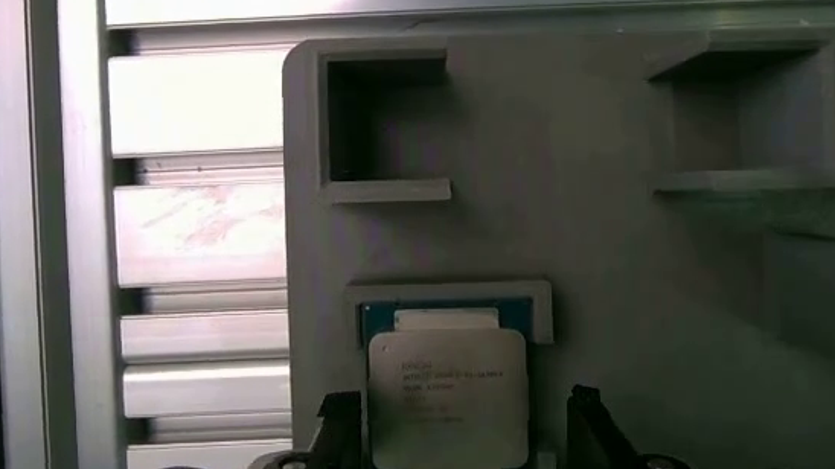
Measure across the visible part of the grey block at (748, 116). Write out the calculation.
Physical size ≈ 3.7 cm
Opposite edges: (745, 33), (751, 191)
Size in the image = √((751 − 745)² + (191 − 33)²) = 158 px
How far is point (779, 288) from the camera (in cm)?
17.5
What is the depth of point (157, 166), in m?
0.187
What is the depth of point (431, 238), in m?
0.178
